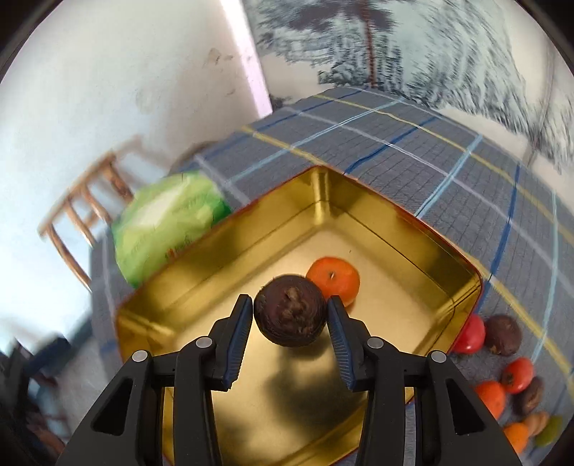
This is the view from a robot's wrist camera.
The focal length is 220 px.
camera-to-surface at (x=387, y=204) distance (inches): 6.1
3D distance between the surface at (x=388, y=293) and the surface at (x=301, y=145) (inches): 9.7
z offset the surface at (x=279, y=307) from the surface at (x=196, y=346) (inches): 1.3
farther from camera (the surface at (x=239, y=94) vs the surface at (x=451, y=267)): surface at (x=239, y=94)
